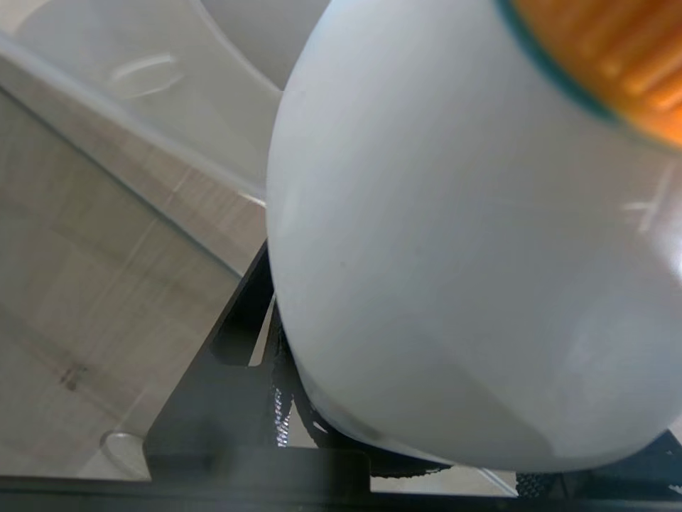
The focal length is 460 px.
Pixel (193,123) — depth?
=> The camera is 233 millimeters from pixel (193,123).
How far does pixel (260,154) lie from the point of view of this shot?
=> Looks like 238 millimeters.
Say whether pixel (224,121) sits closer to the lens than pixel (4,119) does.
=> Yes.
